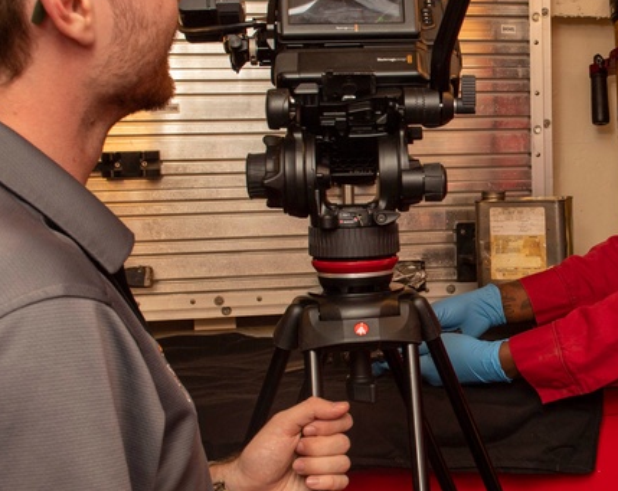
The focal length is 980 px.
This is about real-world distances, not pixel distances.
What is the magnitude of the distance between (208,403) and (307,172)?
0.63 meters

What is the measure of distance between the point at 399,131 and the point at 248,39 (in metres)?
0.27

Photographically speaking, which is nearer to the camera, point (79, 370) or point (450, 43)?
point (79, 370)

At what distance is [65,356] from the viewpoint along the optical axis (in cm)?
71

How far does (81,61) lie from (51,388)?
0.33 metres

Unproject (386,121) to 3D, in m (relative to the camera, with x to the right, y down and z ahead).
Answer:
(0.10, -0.16, 1.23)

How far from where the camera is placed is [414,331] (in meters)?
1.23

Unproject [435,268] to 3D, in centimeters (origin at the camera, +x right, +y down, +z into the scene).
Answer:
(32, 6, 243)

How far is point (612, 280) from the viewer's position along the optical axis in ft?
6.46

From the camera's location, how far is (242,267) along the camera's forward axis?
7.89 ft

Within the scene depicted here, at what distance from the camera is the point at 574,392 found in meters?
1.59

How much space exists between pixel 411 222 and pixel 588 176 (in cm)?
58

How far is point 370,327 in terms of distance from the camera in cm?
122

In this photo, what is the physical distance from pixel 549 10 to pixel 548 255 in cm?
68

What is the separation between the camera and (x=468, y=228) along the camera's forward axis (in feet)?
7.83

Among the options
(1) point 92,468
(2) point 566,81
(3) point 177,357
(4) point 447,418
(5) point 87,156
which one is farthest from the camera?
(2) point 566,81

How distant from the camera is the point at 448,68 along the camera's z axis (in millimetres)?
1258

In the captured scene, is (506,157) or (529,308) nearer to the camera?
(529,308)

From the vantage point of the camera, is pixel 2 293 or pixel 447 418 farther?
pixel 447 418

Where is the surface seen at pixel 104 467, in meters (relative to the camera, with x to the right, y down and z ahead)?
(-0.14, 0.16, 0.71)

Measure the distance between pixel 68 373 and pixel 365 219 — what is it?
23.2 inches

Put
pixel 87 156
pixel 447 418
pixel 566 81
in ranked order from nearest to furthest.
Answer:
pixel 87 156
pixel 447 418
pixel 566 81

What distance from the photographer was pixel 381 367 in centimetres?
191
